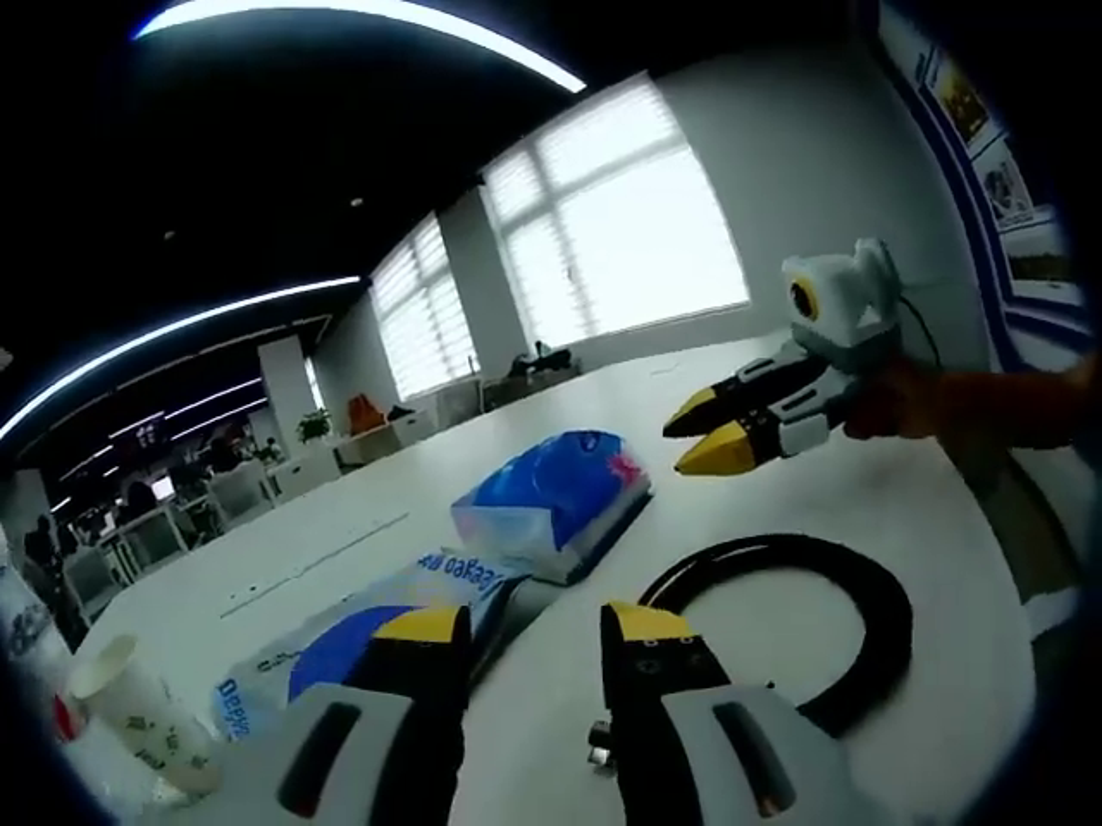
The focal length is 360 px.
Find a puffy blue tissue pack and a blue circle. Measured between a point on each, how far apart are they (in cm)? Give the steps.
Puffy blue tissue pack: pixel (551, 491), depth ≈ 23.7 cm
Blue circle: pixel (345, 654), depth ≈ 16.1 cm
Offset across the image ≈ 15.2 cm
Depth offset = 23.7 - 16.1 = 7.6 cm
Straight-line distance = √(offset across the image² + depth offset²) = √(15.2² + 7.6²) = 17.0 cm
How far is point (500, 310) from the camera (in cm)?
302.8
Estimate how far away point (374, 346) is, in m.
4.566
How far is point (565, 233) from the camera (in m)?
2.431
